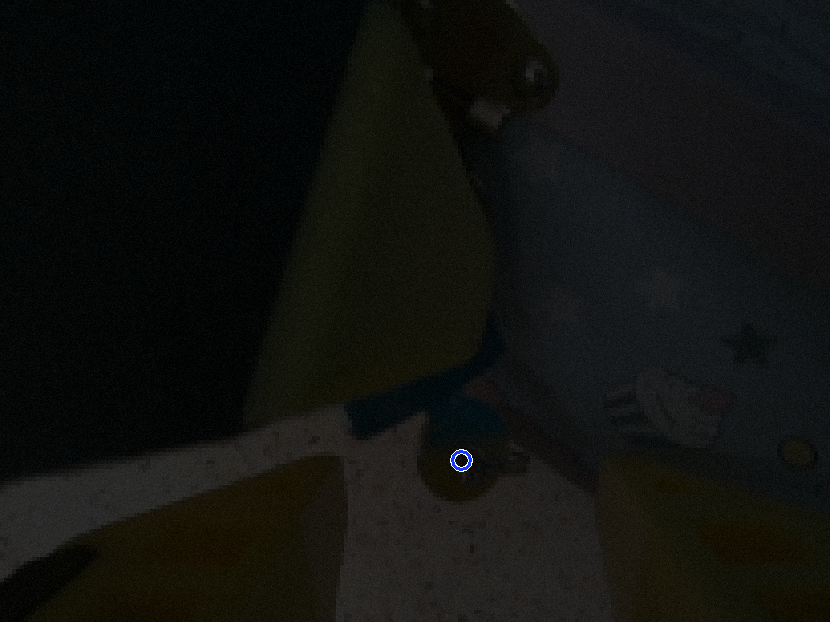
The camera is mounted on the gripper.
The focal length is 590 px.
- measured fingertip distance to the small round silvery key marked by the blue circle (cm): 0.5
